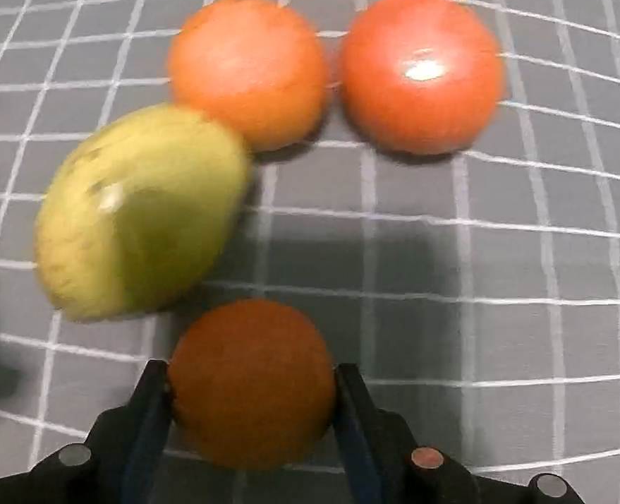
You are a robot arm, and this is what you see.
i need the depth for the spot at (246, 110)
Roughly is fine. Relative to the camera, the spot at (246, 110) sits at a depth of 136 mm.
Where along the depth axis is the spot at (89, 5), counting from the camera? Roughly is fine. The estimated depth of the spot at (89, 5) from the camera is 200 mm.
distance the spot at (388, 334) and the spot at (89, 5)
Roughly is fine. The spot at (89, 5) lies at a distance from the spot at (388, 334) of about 236 mm.
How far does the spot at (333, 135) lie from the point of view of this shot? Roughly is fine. The estimated depth of the spot at (333, 135) from the camera is 183 mm.
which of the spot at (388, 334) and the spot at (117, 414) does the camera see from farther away Between the spot at (388, 334) and the spot at (117, 414), the one lying at greater depth is the spot at (388, 334).
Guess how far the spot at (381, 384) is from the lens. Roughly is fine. The spot at (381, 384) sits 148 mm from the camera.
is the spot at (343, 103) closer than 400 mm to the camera yes
